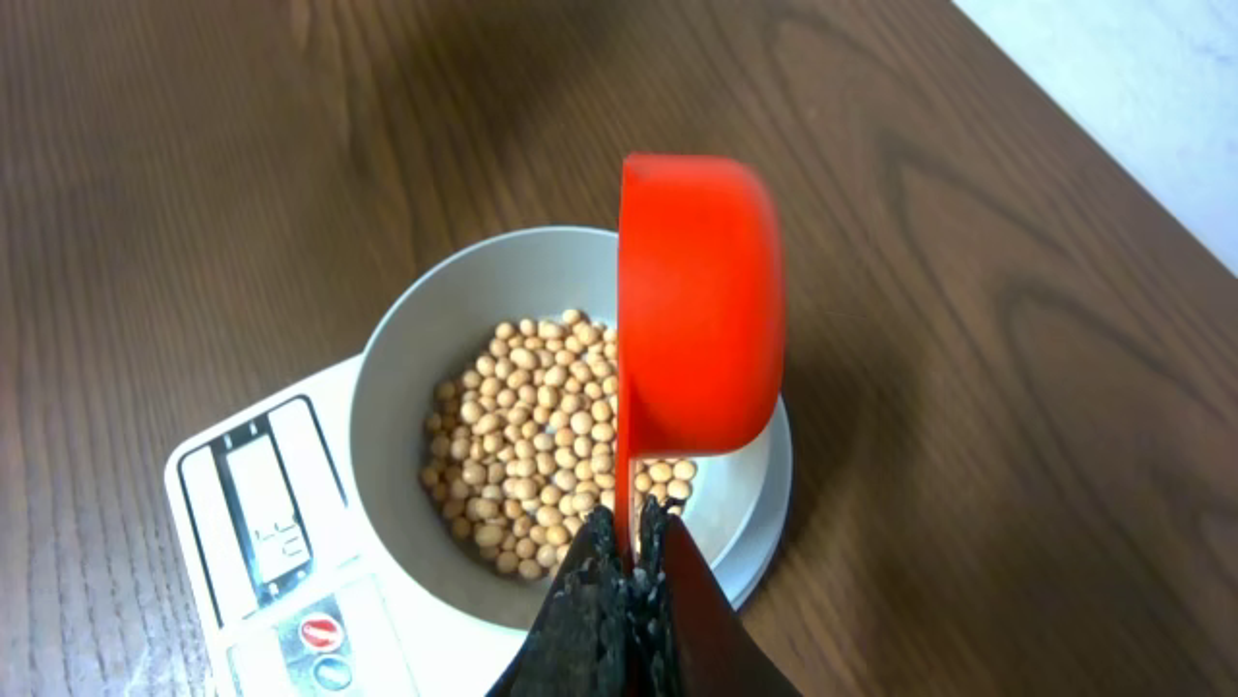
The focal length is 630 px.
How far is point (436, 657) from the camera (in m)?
0.209
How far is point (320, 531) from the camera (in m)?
0.225
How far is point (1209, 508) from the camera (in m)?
0.258
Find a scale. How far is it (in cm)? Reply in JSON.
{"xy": [324, 626], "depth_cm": 21.4}
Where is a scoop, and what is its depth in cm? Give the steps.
Position in the image: (703, 297)
Endpoints: (617, 354), (781, 356)
Apparent size = sqrt((781 - 617)^2 + (356 - 354)^2) = 164 px
Actual size ≈ 2.9 cm
Depth = focal length * actual size / apparent size = 630 * 2.9 / 164 = 11.1 cm
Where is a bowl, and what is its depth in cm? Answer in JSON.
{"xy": [534, 272], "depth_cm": 21.1}
